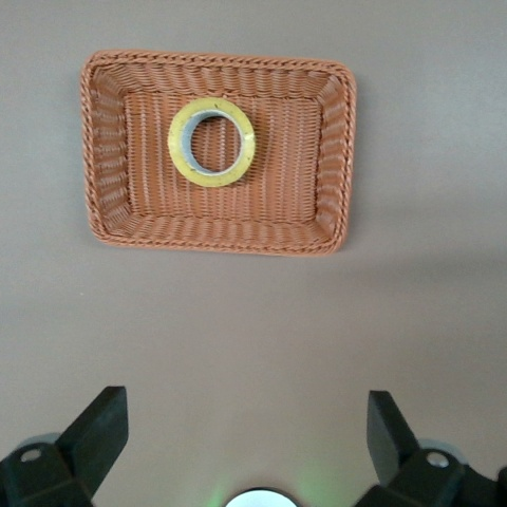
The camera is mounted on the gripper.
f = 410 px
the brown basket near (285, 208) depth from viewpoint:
593mm
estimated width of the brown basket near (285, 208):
244mm
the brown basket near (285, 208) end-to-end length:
343mm
